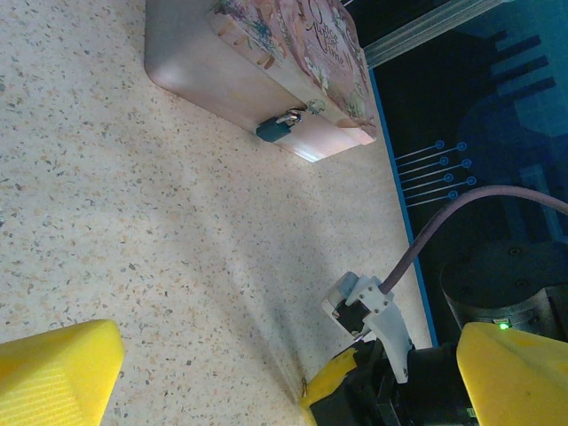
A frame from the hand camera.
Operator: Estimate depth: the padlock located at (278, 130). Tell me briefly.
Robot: The padlock located at (278, 130) sits 326 mm from the camera.
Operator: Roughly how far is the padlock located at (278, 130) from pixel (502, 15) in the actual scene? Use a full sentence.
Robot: The 3D distance between the padlock located at (278, 130) and pixel (502, 15) comes to 630 mm.
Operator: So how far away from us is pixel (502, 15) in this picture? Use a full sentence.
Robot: In this image, the depth of pixel (502, 15) is roughly 667 mm.
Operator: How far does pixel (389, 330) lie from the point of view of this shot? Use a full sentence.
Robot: From the look of it, pixel (389, 330) is 243 mm from the camera.
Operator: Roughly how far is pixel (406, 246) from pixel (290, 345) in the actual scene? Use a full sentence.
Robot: The real-world distance between pixel (406, 246) and pixel (290, 345) is approximately 422 mm.
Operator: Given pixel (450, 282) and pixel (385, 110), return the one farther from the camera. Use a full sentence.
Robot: Between pixel (385, 110) and pixel (450, 282), the one that lies farther from the camera is pixel (385, 110).
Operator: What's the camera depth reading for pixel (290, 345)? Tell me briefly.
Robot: The depth of pixel (290, 345) is 315 mm.
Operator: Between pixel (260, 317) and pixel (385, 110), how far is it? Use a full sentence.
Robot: Measured in 3D, the distance from pixel (385, 110) to pixel (260, 317) is 654 mm.
